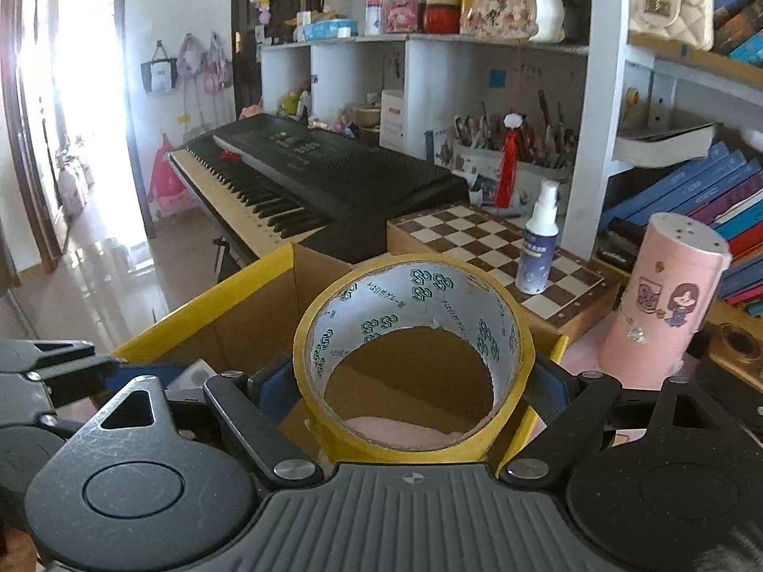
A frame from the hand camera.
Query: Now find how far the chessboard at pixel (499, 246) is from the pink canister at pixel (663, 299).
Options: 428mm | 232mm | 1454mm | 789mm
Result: 232mm
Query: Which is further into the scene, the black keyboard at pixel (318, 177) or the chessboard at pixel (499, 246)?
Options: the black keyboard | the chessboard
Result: the black keyboard
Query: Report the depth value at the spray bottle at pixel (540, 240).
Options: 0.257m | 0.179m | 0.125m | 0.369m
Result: 0.369m
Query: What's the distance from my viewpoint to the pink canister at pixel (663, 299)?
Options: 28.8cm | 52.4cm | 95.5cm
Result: 28.8cm
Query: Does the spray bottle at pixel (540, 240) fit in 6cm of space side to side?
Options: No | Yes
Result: Yes
